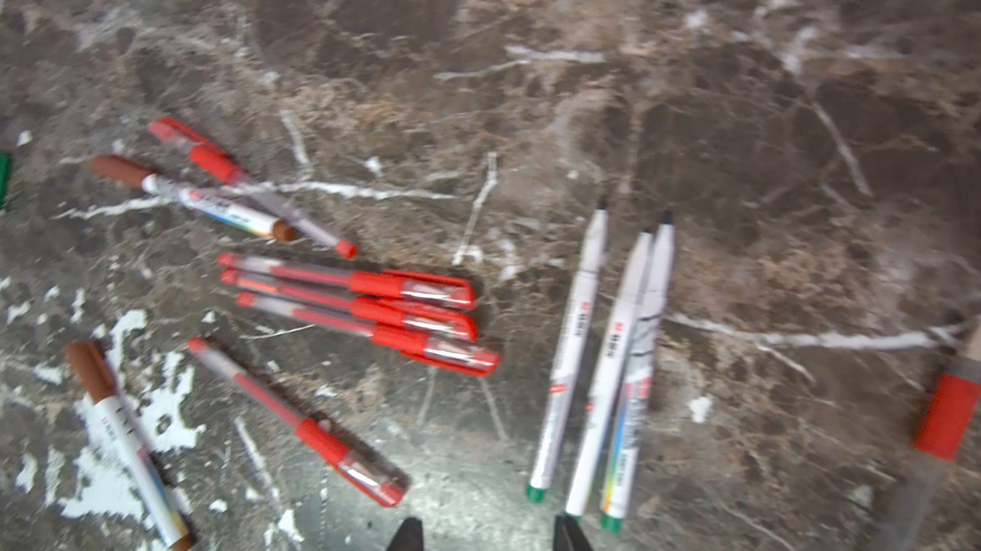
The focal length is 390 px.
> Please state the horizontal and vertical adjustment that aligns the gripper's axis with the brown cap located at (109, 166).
22.3 centimetres left, 3.9 centimetres up
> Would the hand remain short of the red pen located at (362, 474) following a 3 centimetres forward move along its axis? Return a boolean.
true
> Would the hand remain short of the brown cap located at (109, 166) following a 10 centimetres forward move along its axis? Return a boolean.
true
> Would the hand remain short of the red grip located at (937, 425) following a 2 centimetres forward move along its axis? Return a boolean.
true
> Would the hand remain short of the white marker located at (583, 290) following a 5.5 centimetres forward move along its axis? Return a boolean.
true
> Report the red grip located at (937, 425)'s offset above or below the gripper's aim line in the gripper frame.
2.5 centimetres down
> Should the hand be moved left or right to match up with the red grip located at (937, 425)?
right
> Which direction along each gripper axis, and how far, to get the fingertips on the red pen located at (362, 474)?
6.1 centimetres left, 8.6 centimetres down, 7.8 centimetres forward
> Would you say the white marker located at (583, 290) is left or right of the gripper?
right
